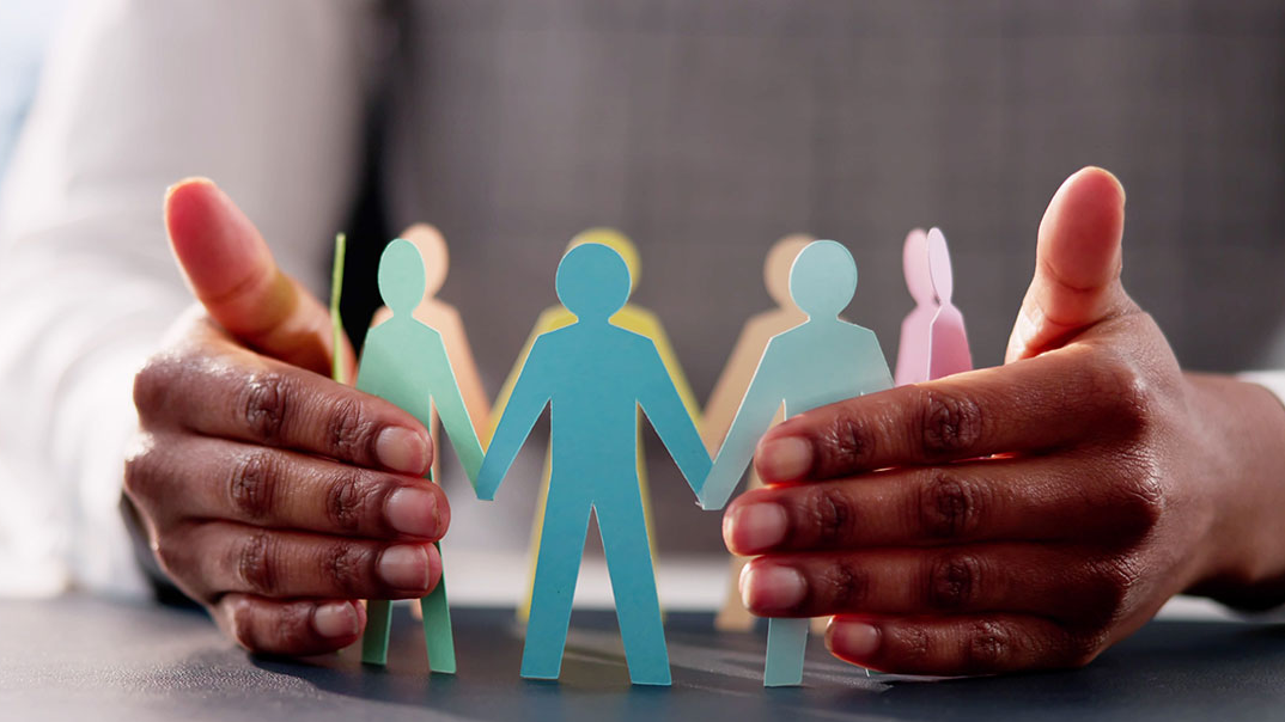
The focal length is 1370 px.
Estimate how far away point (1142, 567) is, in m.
0.35
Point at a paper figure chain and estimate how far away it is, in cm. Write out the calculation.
Position in the image: (613, 403)
Endpoints: (434, 471), (963, 328)
Span in the image = √((963 - 434)² + (471 - 328)²) = 548 px
Real span ≈ 14.0 cm
Depth = focal length × real span / span in the image = 1370 × 14.0 / 548 = 35.0 cm
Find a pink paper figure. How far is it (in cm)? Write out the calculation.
Position in the image: (920, 311)
Endpoints: (911, 384), (919, 231)
Span in the image = √((919 - 911)² + (384 - 231)²) = 153 px
Real span ≈ 4.6 cm
Depth = focal length × real span / span in the image = 1370 × 4.6 / 153 = 41.2 cm
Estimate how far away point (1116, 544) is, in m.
0.35
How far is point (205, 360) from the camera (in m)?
0.39
